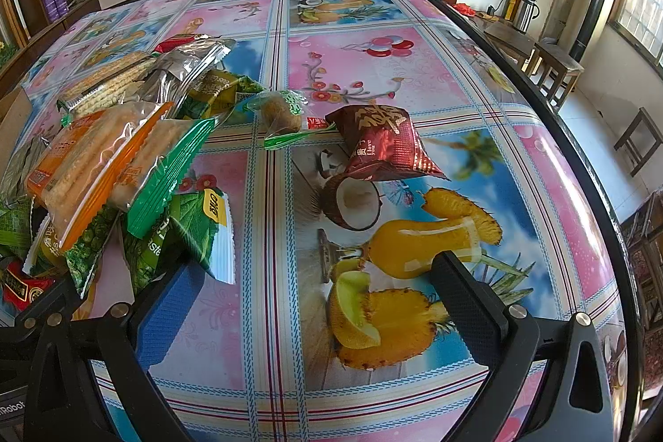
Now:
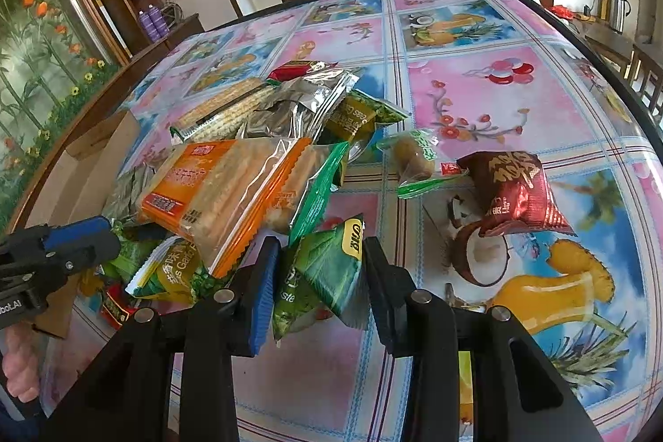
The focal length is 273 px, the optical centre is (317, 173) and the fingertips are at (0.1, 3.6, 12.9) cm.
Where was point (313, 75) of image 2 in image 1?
[188, 45]
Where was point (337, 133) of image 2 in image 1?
[200, 99]
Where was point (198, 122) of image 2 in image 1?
[83, 93]
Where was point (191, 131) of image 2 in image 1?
[76, 101]
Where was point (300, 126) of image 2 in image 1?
[167, 94]
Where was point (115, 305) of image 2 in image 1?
[17, 281]
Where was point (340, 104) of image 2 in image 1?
[206, 74]
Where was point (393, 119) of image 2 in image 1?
[254, 88]
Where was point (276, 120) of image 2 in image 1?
[147, 88]
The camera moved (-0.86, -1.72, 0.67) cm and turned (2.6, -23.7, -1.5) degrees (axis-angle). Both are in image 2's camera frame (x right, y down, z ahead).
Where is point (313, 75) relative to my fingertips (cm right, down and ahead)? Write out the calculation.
Same point in image 1: (188, 45)
Lens distortion: too large to triangulate
Estimated depth ≈ 17.8 cm
Right of the camera ≈ -0.3 cm
Down from the camera ≈ -6.7 cm
From the fingertips = (right, down, depth) - fingertips = (-0.3, -6.7, 17.8) - (0.1, 3.6, 12.9) = (-0.4, -10.3, 4.9) cm
Between the fingers? no
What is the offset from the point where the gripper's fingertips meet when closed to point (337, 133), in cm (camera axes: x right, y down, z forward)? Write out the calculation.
Same point in image 1: (200, 99)
Lens distortion: too large to triangulate
Estimated depth ≈ 15.0 cm
Right of the camera = (x - centre x) · depth / focal length = (337 - 317) · 15.0 / 273 = 1.1 cm
Down from the camera = (y - centre y) · depth / focal length = (133 - 173) · 15.0 / 273 = -2.2 cm
From the fingertips = (right, down, depth) - fingertips = (1.1, -2.2, 15.0) - (0.1, 3.6, 12.9) = (1.0, -5.8, 2.1) cm
Between the fingers? no
